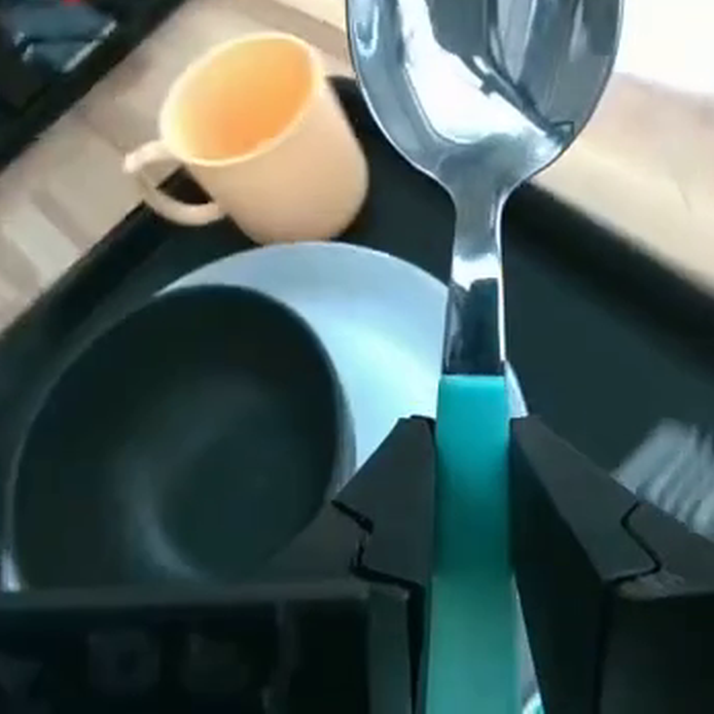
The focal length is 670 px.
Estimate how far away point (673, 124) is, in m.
0.370
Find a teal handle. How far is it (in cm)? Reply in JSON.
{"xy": [474, 603], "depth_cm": 9.3}
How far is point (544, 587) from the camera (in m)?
0.082
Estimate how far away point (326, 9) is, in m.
0.492
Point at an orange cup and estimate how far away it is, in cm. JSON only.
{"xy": [254, 128], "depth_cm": 36.5}
